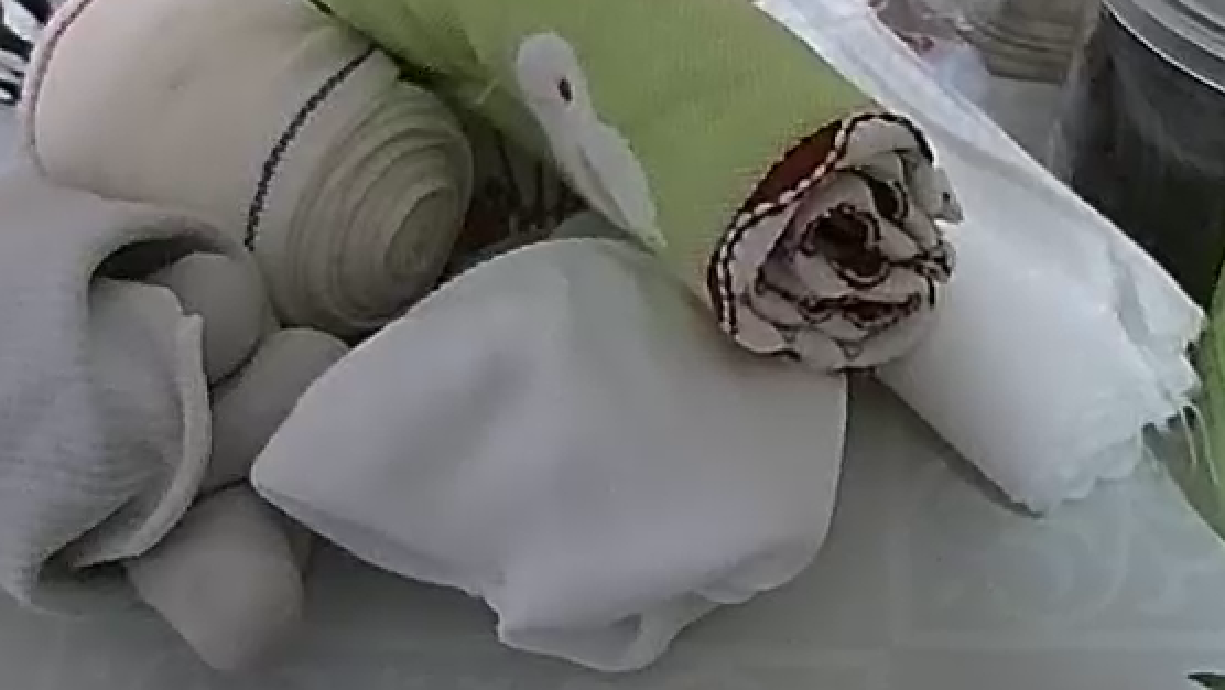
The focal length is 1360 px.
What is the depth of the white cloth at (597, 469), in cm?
17.1
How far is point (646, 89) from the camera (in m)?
0.158
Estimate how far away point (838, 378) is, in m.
0.190
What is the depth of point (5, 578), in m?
0.150
